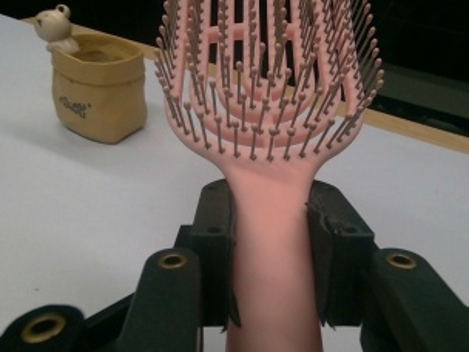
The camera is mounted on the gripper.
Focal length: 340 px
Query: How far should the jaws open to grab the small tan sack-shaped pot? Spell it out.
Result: seventy-seven millimetres
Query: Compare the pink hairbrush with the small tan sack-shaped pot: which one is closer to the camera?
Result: the pink hairbrush
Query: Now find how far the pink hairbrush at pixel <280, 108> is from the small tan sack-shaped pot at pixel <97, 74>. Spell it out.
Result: two hundred twenty-six millimetres
